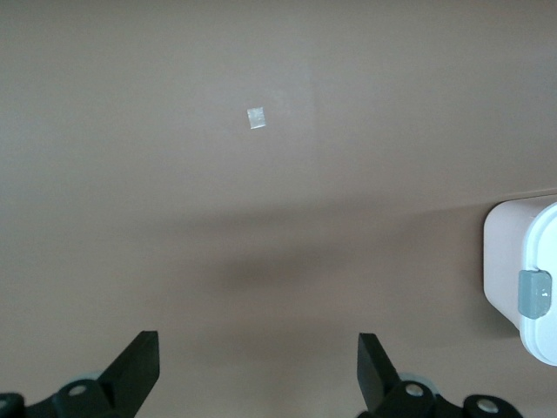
<question>Based on this photo, what's the distance between the spot at <197, 60> and the spot at <197, 365> in millimeters?</question>
<answer>About 519 mm.</answer>
<question>Is it the spot at <57, 63> or the spot at <197, 365> that's closer to the camera?</question>
<answer>The spot at <57, 63>.</answer>
<question>Quick one: depth of the spot at <197, 60> in millimeters?</question>
<answer>About 504 mm.</answer>
<question>is the spot at <529, 37> further away than 250 mm from cam
(yes/no)</question>
<answer>Yes.</answer>
<question>Please report the distance between the lens and the spot at <137, 120>. Use millimeters.</question>
<answer>About 520 mm.</answer>
<question>how far is the spot at <334, 395> from the spot at <137, 120> in real life
Use millimeters.</question>
<answer>About 597 mm.</answer>
<question>How far back from the lens is the spot at <197, 95> in millimeters?</question>
<answer>About 514 mm.</answer>
